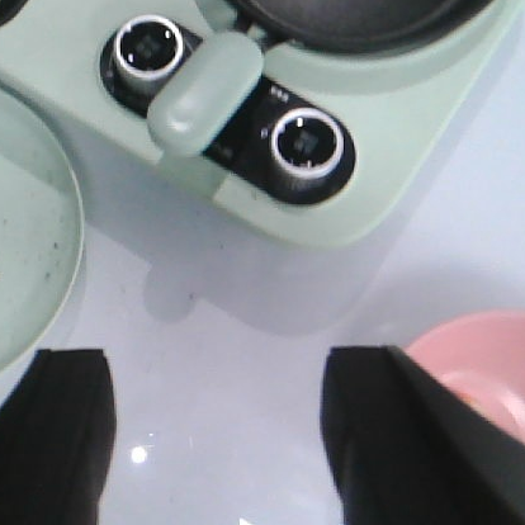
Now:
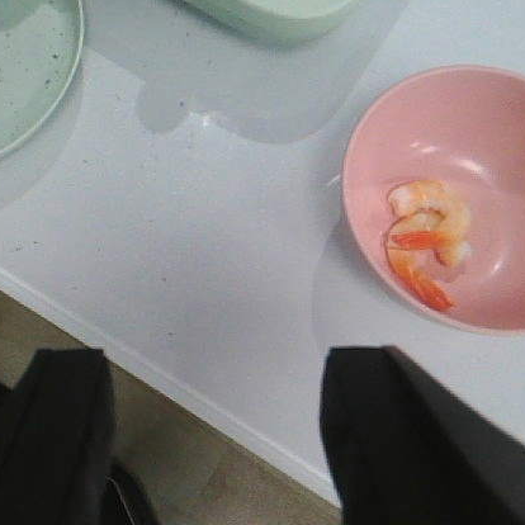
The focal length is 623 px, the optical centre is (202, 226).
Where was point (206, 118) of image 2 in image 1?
[216, 309]
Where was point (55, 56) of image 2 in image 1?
[55, 245]
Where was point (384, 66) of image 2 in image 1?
[410, 248]
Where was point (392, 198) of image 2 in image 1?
hidden
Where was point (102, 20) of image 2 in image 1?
[104, 197]
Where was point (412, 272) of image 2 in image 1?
hidden
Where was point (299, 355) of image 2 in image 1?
out of view
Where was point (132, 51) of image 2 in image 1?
[137, 233]
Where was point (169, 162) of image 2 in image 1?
[176, 365]
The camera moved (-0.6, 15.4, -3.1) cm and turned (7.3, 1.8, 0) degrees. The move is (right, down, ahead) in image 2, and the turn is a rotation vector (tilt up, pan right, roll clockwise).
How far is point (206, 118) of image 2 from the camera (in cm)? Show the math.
Match in image 1: (216, 309)
Lens distortion: small
Without the rotation = (216, 309) rotated by (-7.3, -1.8, 0) degrees = (197, 392)
Disparity in y = 392 − 118 = 274 px
Pixels from centre = 392 − 226 = 166 px
Depth = (focal length × move down − pixels from centre × move ahead) ÷ disparity = (623 × 15.4 − 166 × (-3.1)) ÷ 274 = (9594.2 − (-514.6)) ÷ 274 = 10108.8 ÷ 274 = 36.9 cm
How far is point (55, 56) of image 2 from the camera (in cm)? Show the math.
Match in image 1: (55, 245)
Lens distortion: small
Without the rotation = (55, 245) rotated by (-7.3, -1.8, 0) degrees = (32, 326)
Disparity in y = 326 − 56 = 270 px
Pixels from centre = 326 − 226 = 100 px
Depth = (focal length × move down − pixels from centre × move ahead) ÷ disparity = (623 × 15.4 − 100 × (-3.1)) ÷ 270 = (9594.2 − (-310)) ÷ 270 = 9904.2 ÷ 270 = 36.7 cm
